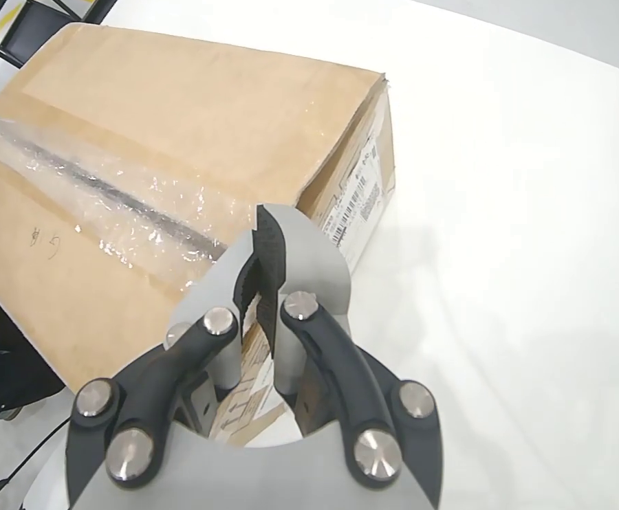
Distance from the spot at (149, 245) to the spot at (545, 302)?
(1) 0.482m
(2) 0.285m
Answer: (2)
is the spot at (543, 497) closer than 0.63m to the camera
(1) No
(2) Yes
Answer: (2)
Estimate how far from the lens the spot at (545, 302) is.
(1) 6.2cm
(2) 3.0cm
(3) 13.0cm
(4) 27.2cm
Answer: (4)
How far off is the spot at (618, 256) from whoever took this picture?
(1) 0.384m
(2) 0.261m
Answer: (2)
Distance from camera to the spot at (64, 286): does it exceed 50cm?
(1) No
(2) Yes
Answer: (1)
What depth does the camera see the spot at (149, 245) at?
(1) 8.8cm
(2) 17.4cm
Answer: (2)
